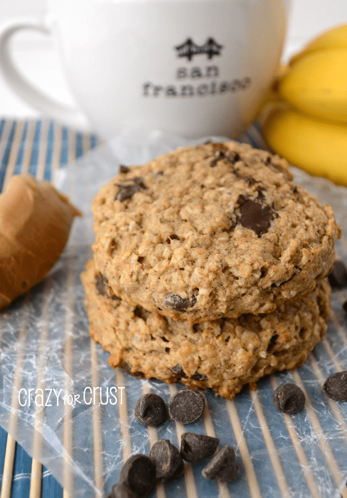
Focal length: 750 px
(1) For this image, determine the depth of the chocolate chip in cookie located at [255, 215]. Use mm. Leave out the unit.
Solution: 240
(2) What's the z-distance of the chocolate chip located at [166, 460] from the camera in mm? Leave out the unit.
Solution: 217
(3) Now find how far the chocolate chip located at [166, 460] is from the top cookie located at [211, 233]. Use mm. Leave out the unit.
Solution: 71
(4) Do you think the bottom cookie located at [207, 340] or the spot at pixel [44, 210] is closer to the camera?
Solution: bottom cookie located at [207, 340]
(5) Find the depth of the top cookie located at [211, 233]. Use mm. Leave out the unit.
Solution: 237
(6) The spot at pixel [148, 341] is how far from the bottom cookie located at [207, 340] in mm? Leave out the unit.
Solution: 20
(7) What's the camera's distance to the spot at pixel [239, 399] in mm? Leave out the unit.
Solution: 242
